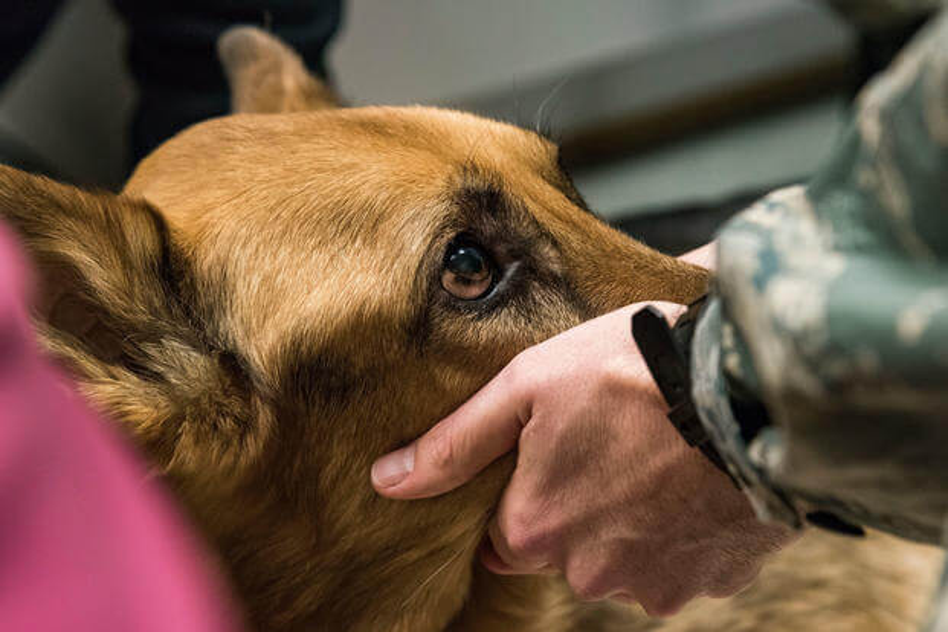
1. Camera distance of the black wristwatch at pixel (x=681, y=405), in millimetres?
Roughly 423 mm
